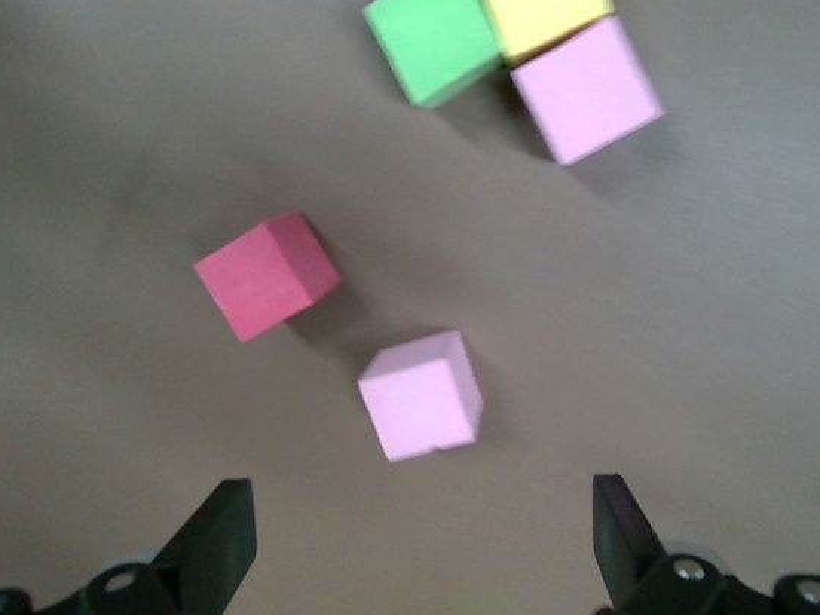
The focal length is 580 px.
Grasp planning: width of the pink block at pixel (275, 271) in millimetres? Leave out the unit.
79
how far away is the green block at pixel (431, 25) from the camera in this shot
In millimetres, please. Leave out the unit.
319
